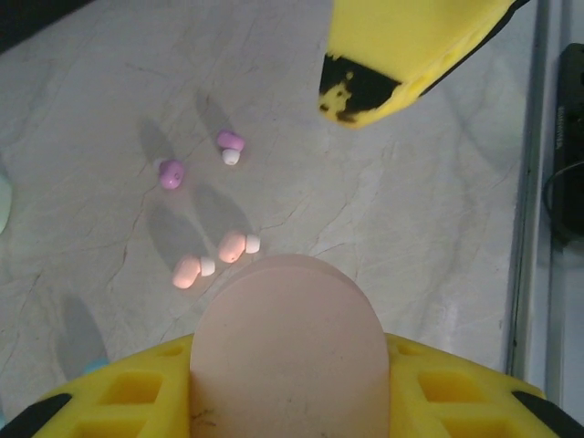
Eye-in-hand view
What's the distance between point column 140, row 31 and point column 516, row 23, in centimetres? Answer in a sentence.
It comes to 35.5 cm.
If you measured straight from point column 186, row 197 to point column 225, row 350 with a ruler, what would you get, in centimetres? Tell me briefly.
Around 19.7 cm, point to point.
What is the distance between the camera and point column 177, row 216, in centimetres? Tell me briefly.
Estimated at 24.4 cm.
Camera-wise, point column 225, row 350 or point column 15, row 55, which is closer? Answer in a sentence.
That would be point column 225, row 350.
How far is point column 516, row 23 from me, looking through this camera, in centimetres? Answer in a sentence.
I'd say 33.9 cm.
Check whether the distance from the camera to point column 186, row 197 is below 10 cm. Yes or no?
No
